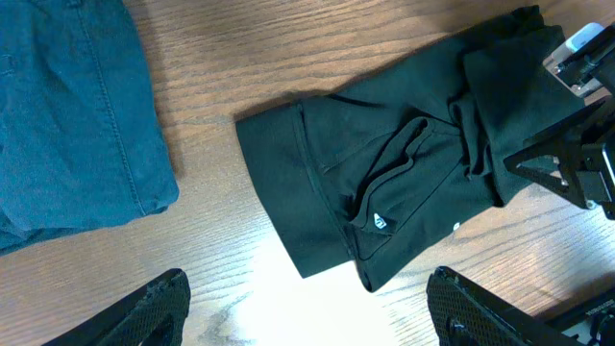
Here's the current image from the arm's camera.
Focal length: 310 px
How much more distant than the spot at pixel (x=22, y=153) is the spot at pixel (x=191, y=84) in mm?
110

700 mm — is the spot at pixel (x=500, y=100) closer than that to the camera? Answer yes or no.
Yes.

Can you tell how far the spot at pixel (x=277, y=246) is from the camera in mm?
357

